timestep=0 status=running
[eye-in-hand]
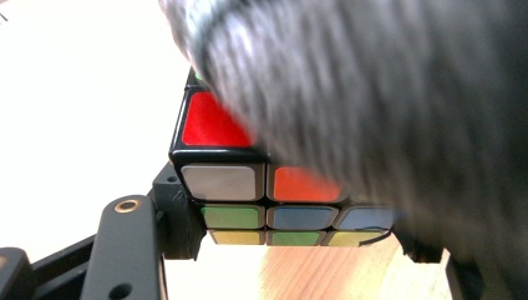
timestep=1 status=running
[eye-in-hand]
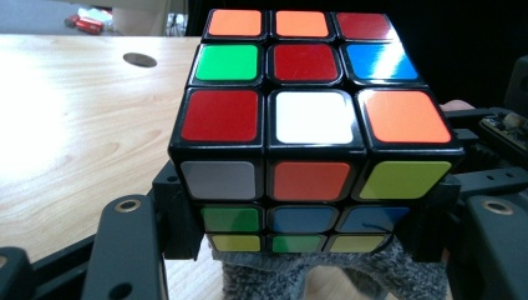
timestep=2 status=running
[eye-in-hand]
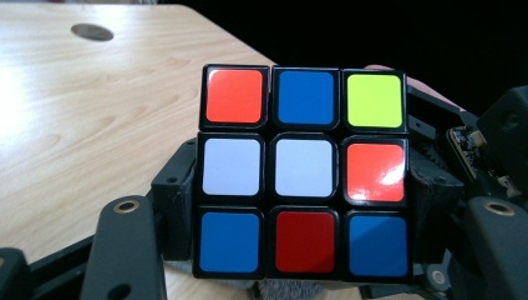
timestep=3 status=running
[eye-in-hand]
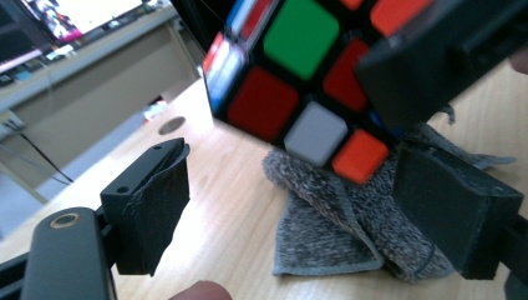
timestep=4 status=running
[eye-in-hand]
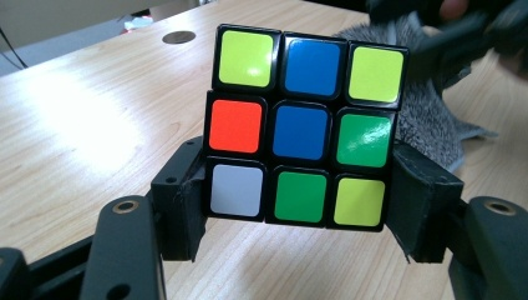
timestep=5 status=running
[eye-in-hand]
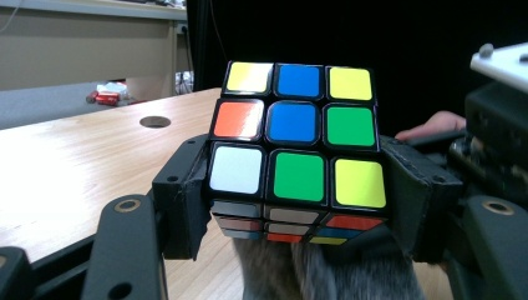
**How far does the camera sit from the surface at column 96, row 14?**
roughly 1.355 m

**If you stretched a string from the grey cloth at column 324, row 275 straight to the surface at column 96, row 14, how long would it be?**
roughly 1.676 m

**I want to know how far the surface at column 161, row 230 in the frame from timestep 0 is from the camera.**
roughly 0.077 m

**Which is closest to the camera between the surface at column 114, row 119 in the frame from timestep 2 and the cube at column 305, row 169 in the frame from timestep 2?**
the cube at column 305, row 169 in the frame from timestep 2

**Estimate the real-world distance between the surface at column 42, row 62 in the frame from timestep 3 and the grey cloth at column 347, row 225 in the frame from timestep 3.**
roughly 1.691 m

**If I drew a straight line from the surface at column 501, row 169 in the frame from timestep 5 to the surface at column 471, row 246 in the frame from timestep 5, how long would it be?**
roughly 0.119 m

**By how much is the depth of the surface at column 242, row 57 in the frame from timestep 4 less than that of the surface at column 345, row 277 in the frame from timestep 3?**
0.085 m

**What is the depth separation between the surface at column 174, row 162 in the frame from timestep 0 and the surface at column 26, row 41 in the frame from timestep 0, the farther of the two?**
roughly 0.240 m

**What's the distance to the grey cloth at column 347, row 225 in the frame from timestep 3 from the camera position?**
roughly 0.170 m

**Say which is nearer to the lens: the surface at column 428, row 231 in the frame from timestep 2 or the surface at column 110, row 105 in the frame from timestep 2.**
the surface at column 428, row 231 in the frame from timestep 2

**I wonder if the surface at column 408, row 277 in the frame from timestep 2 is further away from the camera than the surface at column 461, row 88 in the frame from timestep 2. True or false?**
false

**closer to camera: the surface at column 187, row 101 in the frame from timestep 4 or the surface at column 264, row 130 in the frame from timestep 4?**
the surface at column 264, row 130 in the frame from timestep 4

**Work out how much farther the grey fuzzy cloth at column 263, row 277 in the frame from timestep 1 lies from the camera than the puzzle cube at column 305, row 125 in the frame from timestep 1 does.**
roughly 0.079 m

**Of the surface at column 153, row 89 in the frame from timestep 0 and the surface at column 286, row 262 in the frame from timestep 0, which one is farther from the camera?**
the surface at column 153, row 89 in the frame from timestep 0

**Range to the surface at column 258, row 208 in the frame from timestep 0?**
roughly 0.081 m

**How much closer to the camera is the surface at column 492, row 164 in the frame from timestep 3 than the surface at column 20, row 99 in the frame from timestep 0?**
0.060 m

